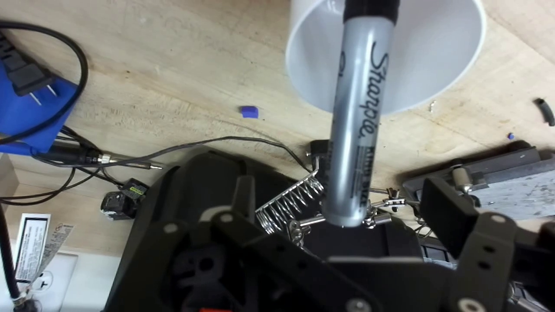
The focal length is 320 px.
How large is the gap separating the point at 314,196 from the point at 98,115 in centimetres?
22.5

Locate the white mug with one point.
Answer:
[437, 52]

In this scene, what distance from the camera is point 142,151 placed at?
0.367 m

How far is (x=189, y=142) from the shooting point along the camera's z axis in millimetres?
347

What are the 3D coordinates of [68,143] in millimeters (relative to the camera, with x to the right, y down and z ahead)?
(-234, -16, 353)

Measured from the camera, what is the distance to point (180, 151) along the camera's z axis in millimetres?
363

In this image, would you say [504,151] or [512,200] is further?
[512,200]

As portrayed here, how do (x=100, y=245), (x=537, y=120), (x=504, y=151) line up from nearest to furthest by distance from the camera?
(x=537, y=120), (x=504, y=151), (x=100, y=245)

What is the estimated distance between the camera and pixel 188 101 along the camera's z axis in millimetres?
285

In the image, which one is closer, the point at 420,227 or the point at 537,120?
the point at 537,120

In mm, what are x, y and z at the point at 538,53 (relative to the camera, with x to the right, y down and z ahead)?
(180, -73, 222)

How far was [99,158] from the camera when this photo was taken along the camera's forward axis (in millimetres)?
362

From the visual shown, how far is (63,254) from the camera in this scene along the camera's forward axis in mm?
490

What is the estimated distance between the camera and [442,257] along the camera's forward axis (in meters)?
0.628

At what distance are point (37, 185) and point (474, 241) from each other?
0.559m

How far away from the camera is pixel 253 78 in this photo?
256mm

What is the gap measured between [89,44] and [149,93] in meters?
0.058

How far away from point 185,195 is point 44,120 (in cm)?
13.1
